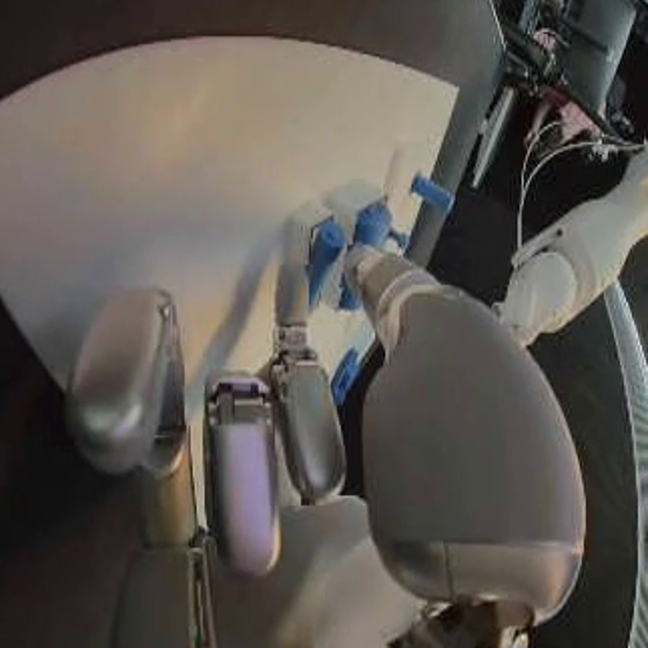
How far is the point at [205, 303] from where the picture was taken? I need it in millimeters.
107 millimeters

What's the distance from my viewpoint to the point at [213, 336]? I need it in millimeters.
120 millimeters

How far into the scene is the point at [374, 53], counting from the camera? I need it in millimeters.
113 millimeters

